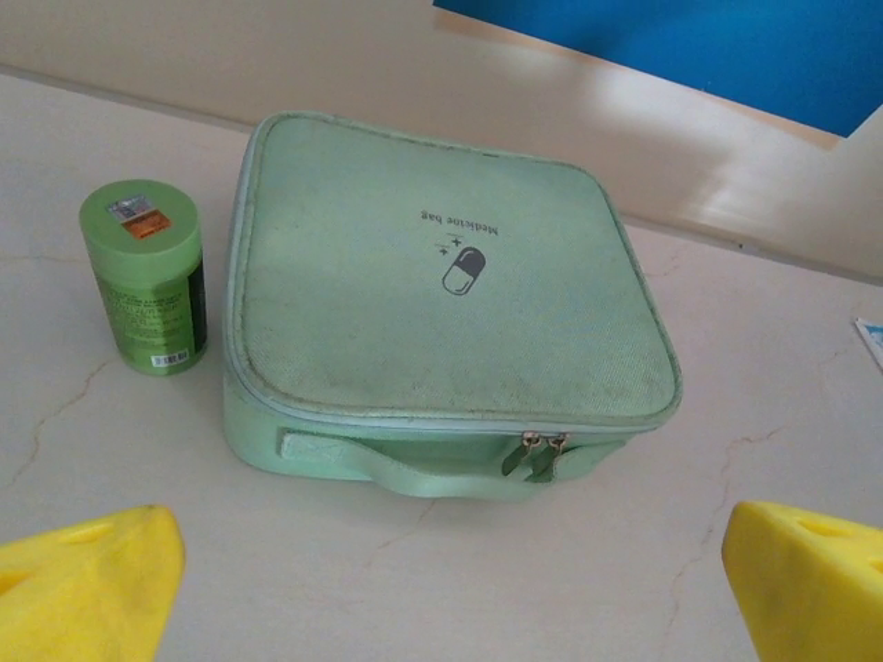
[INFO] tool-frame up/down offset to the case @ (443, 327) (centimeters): 5.2 down
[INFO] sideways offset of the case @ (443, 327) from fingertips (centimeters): 0.2 to the left
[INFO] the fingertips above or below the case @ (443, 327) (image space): below
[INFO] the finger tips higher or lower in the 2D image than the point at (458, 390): lower
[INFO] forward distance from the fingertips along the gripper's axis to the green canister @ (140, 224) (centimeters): 17.1
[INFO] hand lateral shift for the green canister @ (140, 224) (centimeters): 14.0 to the left
